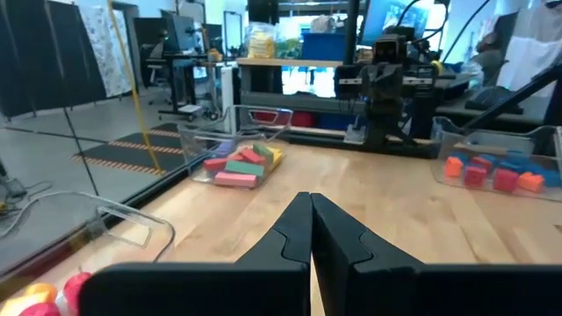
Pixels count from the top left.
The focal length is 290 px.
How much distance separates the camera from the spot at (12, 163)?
around 287.9 cm
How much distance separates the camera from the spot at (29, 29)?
around 408.0 cm
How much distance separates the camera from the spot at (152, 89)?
around 532.9 cm
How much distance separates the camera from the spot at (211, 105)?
around 476.0 cm
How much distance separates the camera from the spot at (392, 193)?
around 52.3 cm
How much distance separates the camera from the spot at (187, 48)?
around 434.6 cm
